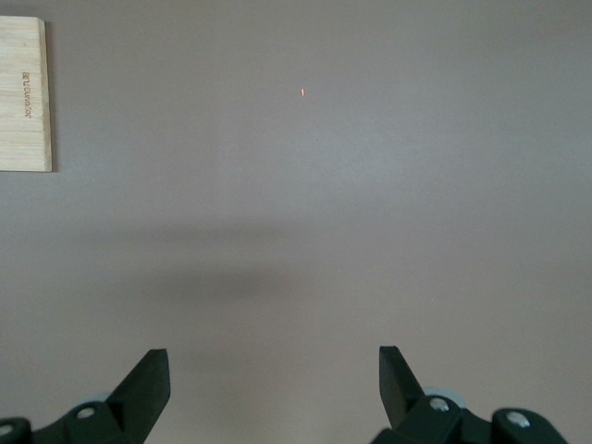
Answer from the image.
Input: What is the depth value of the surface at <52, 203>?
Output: 59.1 cm.
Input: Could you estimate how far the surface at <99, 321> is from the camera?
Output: 61.5 cm.
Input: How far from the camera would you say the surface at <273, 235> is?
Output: 59.7 cm.
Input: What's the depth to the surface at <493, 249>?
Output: 59.7 cm.
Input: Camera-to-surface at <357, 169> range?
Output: 58.3 cm.
